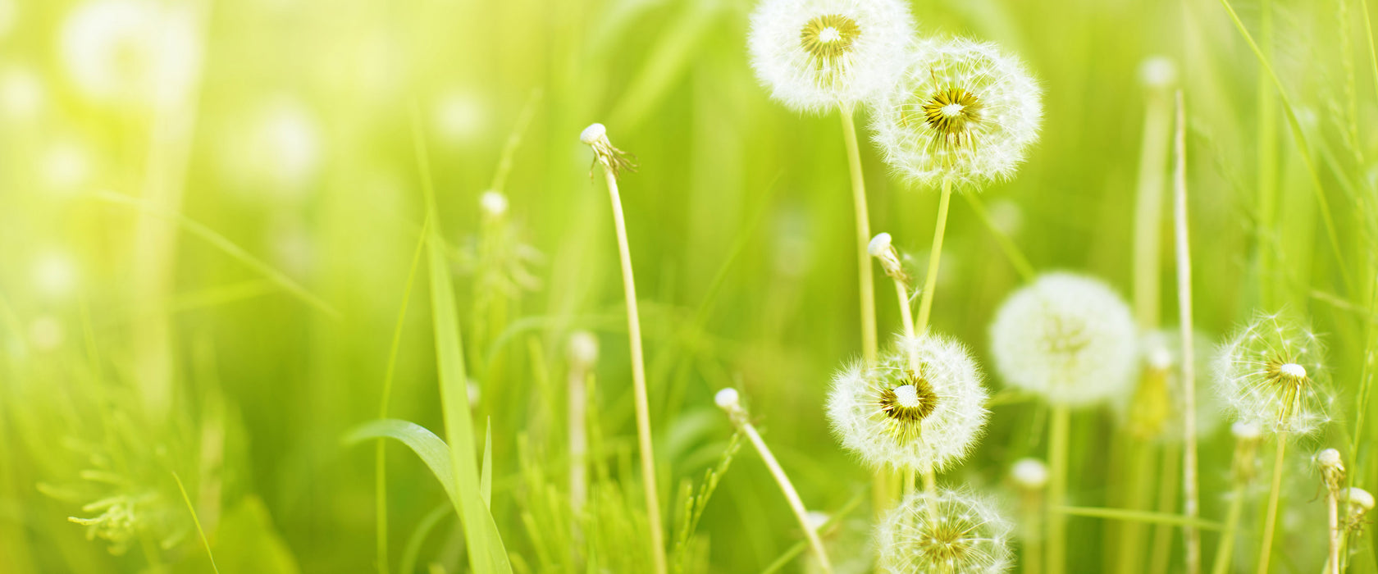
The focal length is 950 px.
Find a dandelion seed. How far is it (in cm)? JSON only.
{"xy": [958, 115], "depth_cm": 24.6}
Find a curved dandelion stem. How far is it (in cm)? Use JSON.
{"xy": [934, 257], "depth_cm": 23.8}
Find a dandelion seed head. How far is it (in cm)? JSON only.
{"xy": [911, 405], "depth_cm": 24.0}
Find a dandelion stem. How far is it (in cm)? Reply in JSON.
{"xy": [864, 285], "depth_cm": 27.1}
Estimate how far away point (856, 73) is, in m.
0.26
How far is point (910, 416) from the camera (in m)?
0.25
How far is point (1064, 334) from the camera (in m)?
0.37
